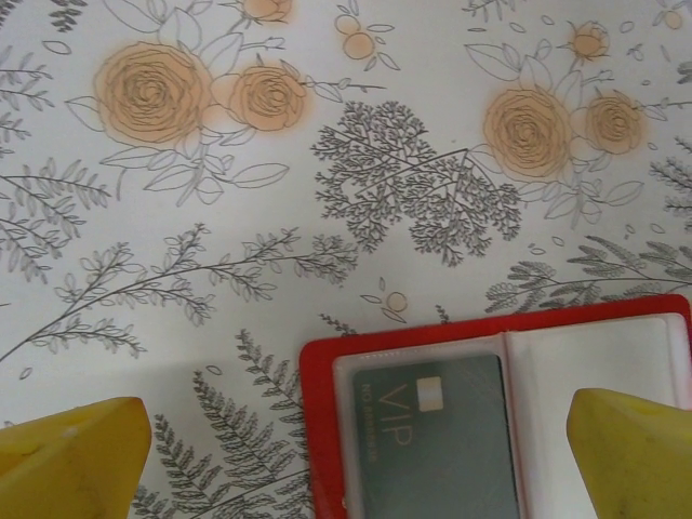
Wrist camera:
At what distance from the camera does point [674, 266] appear? Use millimeters. Number only.
177
Checking: how far is point [371, 51] from point [184, 328]? Use millimeters. Number only.
127
the camera and point [271, 92] more than 70 mm apart?
Yes.
